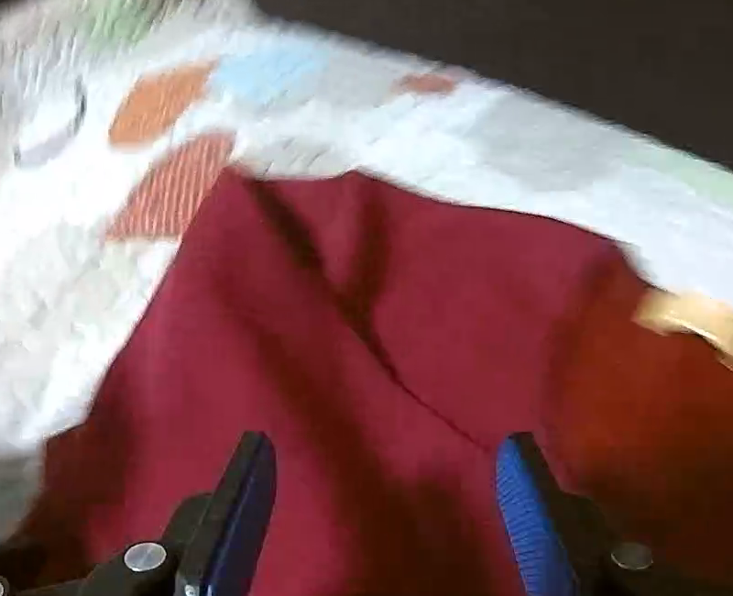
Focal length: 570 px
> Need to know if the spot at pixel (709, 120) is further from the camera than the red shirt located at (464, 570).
yep
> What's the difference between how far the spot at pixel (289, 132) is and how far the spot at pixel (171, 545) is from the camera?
approximately 24.7 cm
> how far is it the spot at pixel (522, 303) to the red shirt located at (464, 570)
approximately 10.2 cm
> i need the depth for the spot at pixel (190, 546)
approximately 7.8 cm
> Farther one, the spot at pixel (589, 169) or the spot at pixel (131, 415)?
the spot at pixel (589, 169)
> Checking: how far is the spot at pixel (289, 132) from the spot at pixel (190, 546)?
approximately 28.3 cm
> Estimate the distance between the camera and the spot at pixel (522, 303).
approximately 21.0 cm
